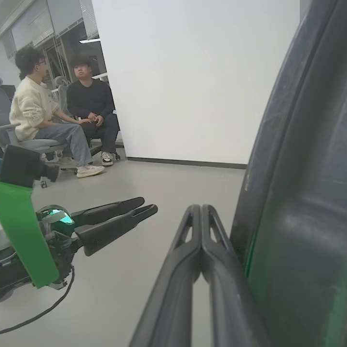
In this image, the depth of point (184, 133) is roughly 223 centimetres.
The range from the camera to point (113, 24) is 235 centimetres.
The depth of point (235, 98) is 183 centimetres.
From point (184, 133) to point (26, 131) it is 135 centimetres.
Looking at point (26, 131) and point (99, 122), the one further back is point (99, 122).
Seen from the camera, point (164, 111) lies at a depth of 230 centimetres.
